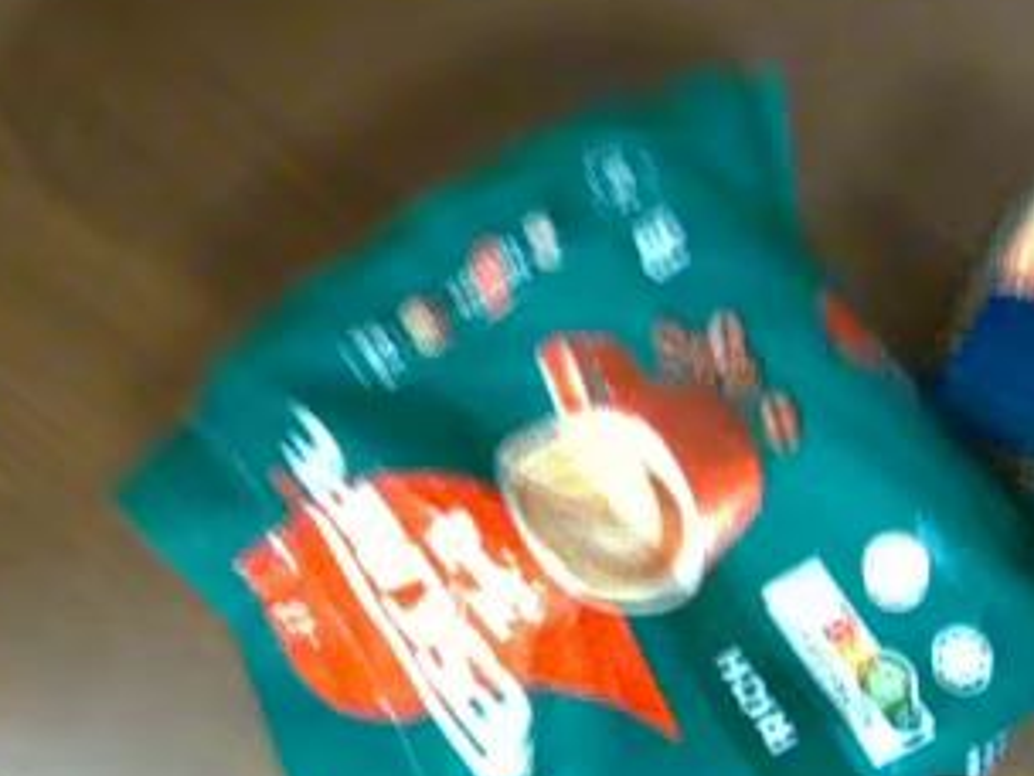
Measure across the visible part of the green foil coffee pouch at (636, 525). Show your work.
Actual size ≈ 20.0 cm
Opposite edges: (273, 731), (904, 374)
Apparent size = √((904 − 273)² + (731 − 374)²) = 725 px
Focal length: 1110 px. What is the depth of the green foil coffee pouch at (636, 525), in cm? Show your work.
Distance = focal length × actual size / apparent size = 1110 × 20.0 / 725 = 30.6 cm
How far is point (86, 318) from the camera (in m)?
0.41
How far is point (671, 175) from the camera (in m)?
0.30
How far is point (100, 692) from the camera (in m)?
0.37
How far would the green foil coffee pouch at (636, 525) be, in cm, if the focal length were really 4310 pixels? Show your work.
Distance = focal length × actual size / apparent size = 4310 × 20.0 / 725 = 118.9 cm
